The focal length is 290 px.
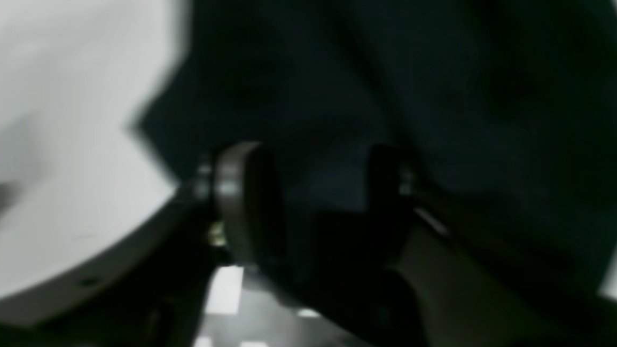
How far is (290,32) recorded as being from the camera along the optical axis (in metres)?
0.16

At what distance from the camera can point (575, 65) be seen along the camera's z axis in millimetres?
139

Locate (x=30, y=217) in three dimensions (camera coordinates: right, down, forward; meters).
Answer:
(-0.184, 0.029, 0.193)

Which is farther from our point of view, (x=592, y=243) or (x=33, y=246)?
(x=33, y=246)

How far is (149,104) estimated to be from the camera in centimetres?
17.9

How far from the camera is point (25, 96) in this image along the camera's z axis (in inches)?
8.04

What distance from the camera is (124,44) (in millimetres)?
196

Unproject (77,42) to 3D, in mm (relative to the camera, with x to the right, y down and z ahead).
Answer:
(-160, -91, 203)

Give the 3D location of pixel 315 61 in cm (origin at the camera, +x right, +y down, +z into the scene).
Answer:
(0.4, -5.9, 15.5)

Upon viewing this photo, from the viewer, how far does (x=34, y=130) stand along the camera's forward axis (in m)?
0.20

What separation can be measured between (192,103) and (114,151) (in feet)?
0.23

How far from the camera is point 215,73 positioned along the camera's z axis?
0.534ft

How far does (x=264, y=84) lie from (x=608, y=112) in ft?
0.55

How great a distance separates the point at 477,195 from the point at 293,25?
0.421 feet

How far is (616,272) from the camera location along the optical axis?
127mm

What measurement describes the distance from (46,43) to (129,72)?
0.07m

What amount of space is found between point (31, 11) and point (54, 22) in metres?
0.02

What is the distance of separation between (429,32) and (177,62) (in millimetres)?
140

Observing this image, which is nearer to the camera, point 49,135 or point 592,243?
point 592,243

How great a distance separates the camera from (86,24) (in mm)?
203
